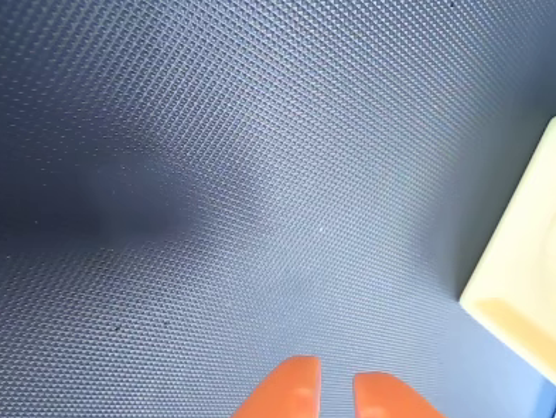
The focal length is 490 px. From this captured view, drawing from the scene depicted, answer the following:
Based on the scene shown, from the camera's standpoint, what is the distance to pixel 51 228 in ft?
0.41

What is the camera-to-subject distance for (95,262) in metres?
0.13

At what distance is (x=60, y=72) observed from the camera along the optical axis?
0.11 m

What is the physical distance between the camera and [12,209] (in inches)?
4.67

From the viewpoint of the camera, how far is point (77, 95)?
0.376ft

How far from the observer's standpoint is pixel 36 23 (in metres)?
0.11
